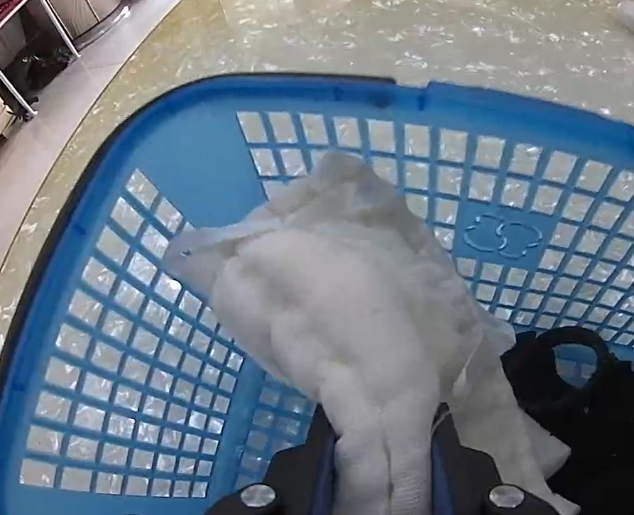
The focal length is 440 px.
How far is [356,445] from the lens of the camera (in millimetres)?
95

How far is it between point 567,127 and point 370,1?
0.347 metres

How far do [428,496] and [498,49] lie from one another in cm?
34.8

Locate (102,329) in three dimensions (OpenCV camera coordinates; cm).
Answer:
(-7.4, 2.2, 13.4)

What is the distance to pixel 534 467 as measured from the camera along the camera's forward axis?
0.120 m

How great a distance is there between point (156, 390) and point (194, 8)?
45.0cm

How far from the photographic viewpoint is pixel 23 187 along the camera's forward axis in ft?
3.494

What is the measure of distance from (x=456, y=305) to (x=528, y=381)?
0.209ft

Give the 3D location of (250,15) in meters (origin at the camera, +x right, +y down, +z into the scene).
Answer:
(-0.076, -0.253, 0.403)

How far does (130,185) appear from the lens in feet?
0.459

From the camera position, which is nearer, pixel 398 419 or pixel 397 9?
pixel 398 419

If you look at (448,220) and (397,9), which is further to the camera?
(397,9)

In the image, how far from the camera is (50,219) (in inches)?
12.70

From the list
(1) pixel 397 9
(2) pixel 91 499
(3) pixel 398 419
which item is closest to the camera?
(3) pixel 398 419

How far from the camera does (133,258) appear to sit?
0.146 meters

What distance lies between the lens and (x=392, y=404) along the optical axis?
0.099 metres

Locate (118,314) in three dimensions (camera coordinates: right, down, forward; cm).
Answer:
(-7.0, 1.8, 14.1)

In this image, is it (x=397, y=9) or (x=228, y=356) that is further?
(x=397, y=9)

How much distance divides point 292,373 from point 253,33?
1.217ft

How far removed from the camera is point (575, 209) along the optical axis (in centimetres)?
13.0

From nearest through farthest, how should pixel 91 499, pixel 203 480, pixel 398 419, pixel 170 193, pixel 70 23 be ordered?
1. pixel 398 419
2. pixel 91 499
3. pixel 170 193
4. pixel 203 480
5. pixel 70 23

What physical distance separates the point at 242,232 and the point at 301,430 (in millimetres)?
118

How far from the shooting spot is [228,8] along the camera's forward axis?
42.0 centimetres
